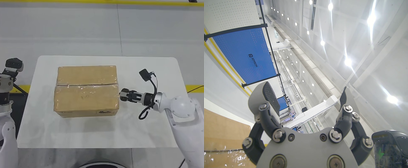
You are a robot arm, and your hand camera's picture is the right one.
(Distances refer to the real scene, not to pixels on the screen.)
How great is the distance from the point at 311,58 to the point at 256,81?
6.666 meters

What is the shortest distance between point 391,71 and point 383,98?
1.594 m

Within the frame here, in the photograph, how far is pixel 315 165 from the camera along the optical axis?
1.69 inches

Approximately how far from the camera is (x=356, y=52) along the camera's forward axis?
14.707 ft

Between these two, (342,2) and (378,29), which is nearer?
(378,29)

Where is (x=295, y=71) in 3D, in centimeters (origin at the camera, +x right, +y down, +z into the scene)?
(-155.4, -163.0, 973.2)

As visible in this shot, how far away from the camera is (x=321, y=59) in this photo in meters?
7.041

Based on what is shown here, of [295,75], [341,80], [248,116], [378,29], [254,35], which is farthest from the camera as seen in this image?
[295,75]

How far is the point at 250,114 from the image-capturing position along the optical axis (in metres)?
2.107

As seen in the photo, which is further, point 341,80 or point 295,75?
point 295,75

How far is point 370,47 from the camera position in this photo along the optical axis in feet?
12.161

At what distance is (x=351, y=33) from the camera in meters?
4.219

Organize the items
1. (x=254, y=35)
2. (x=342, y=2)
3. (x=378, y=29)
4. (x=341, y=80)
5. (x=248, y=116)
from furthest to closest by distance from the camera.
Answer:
(x=341, y=80)
(x=342, y=2)
(x=378, y=29)
(x=248, y=116)
(x=254, y=35)

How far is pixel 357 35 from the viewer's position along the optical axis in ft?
13.157

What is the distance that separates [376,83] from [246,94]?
596.5cm

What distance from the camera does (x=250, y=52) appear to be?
1.725 m

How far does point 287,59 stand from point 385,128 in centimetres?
1121.6

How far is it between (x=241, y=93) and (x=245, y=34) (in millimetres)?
1493

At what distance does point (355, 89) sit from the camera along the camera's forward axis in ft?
18.178

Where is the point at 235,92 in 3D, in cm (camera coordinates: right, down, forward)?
(-177.9, 19.9, 176.4)

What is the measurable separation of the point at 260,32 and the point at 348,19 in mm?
4749

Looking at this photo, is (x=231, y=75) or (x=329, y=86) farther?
(x=329, y=86)

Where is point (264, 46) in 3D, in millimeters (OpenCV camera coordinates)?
(-1048, -897, 1782)
